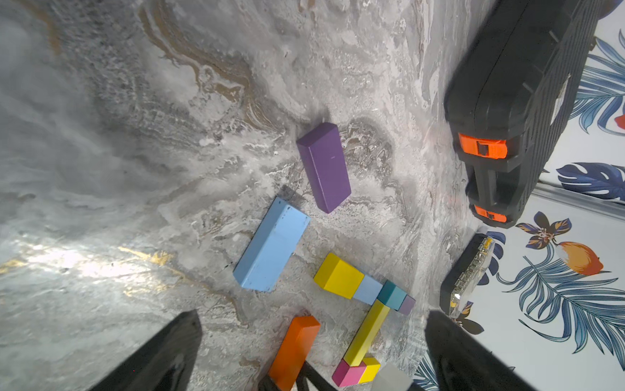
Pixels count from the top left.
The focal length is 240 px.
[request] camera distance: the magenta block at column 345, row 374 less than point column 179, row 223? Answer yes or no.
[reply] No
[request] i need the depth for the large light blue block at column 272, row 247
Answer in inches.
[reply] 6.6 in
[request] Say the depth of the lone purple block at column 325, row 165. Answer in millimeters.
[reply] 173 mm
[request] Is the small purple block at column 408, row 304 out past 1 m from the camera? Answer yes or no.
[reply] No
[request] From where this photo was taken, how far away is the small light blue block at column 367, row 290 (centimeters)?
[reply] 28.3 cm
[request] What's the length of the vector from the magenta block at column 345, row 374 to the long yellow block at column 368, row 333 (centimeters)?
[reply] 5.9 cm
